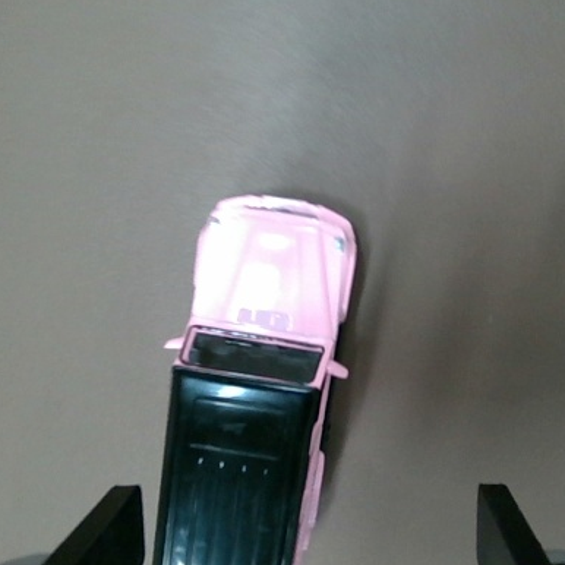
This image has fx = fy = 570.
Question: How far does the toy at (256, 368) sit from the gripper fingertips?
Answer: Looks like 40 mm.

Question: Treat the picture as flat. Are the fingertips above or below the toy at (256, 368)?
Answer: In the picture, the fingertips are below the toy at (256, 368).

